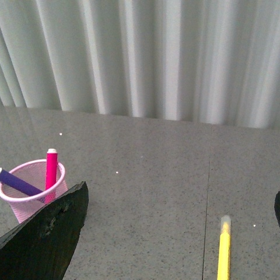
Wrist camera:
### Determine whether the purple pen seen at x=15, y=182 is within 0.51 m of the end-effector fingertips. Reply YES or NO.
YES.

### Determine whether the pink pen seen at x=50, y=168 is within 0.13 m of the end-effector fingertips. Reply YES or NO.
NO.

